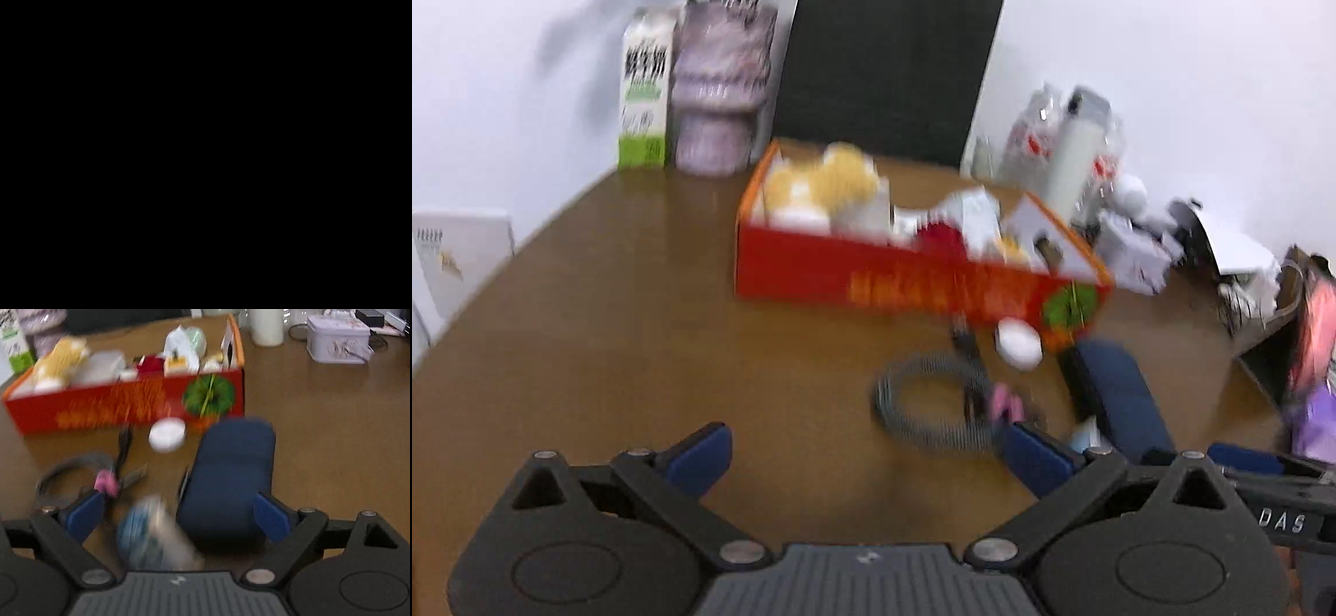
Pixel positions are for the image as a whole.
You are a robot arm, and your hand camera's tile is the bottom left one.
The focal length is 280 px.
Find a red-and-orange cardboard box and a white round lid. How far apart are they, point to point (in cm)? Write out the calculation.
Red-and-orange cardboard box: pixel (119, 405), depth ≈ 31.7 cm
White round lid: pixel (167, 434), depth ≈ 30.4 cm
Offset in the image plane ≈ 6.5 cm
Depth offset = 31.7 - 30.4 = 1.3 cm
Straight-line distance = sqrt(offset in the image plane^2 + depth offset^2) = sqrt(6.5^2 + 1.3^2) = 6.6 cm
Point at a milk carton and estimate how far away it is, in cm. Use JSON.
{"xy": [10, 334], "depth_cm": 58.0}
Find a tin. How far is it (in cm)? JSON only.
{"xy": [339, 338], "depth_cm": 37.6}
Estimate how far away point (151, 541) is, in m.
0.184
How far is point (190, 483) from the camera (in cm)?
21.7
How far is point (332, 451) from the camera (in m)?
0.253
